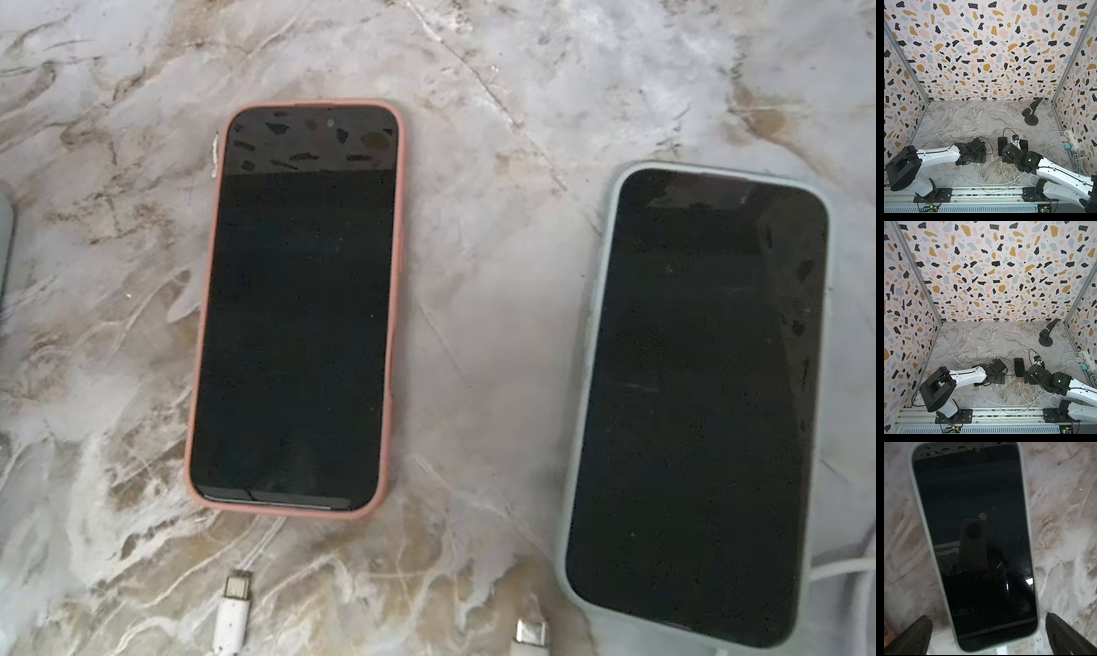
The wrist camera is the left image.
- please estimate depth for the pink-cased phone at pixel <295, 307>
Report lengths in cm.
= 21.9
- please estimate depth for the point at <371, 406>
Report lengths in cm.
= 21.1
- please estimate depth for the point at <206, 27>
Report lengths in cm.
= 26.0
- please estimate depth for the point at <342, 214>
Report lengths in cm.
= 22.8
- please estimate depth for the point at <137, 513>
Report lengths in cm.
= 20.9
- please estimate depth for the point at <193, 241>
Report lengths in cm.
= 23.6
